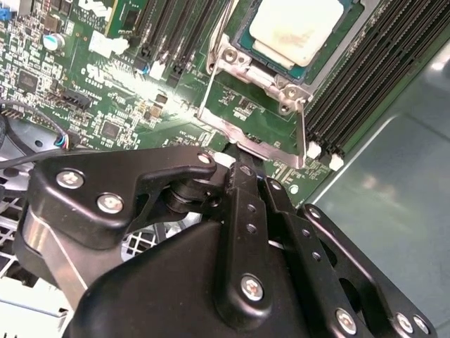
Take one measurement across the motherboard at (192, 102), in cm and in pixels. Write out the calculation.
True size ≈ 24.6 cm
Opposite edges: (24, 102), (385, 102)
Size in pixels = 385 - 24 = 361 px
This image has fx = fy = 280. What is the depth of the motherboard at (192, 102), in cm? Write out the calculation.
Distance from the camera = focal length · true size / size in pixels = 280 · 24.6 / 361 = 19.1 cm
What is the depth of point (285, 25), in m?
0.16
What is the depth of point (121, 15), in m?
0.14
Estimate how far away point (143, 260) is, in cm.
6.3
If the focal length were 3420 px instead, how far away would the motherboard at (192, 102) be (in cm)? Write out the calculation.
Distance from the camera = focal length · true size / size in pixels = 3420 · 24.6 / 361 = 233.1 cm
